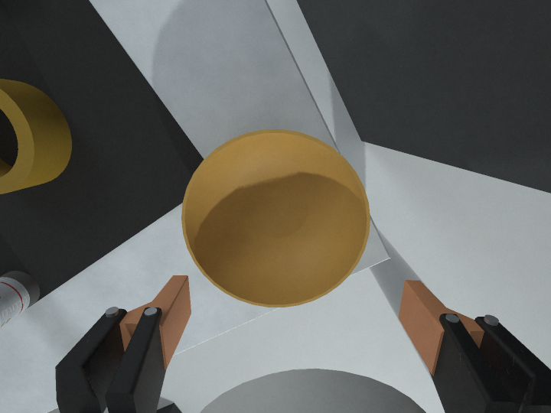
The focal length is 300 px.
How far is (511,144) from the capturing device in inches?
13.09

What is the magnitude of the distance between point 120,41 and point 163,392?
1.654m

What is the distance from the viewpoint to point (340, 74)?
91.6cm

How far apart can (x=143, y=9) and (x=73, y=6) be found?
0.065 meters

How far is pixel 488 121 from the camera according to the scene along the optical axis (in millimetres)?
351

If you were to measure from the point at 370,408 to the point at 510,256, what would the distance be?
1487 millimetres

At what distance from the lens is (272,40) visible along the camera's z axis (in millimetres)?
277

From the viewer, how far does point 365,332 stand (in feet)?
4.371

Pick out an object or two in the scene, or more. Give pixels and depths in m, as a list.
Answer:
- bowl (275,218): 0.320 m

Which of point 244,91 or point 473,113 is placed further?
point 473,113

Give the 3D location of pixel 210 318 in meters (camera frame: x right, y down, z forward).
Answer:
(-0.080, 0.137, 0.364)

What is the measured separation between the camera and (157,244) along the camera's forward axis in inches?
13.33

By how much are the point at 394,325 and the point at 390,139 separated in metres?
0.927

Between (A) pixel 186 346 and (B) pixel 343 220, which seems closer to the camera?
(B) pixel 343 220

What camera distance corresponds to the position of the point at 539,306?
126.6 centimetres

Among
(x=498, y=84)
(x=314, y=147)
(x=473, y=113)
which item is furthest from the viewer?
(x=473, y=113)

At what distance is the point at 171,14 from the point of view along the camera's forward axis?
274 millimetres

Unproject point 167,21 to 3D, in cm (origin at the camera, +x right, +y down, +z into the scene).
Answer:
(-10.0, -17.1, 27.6)
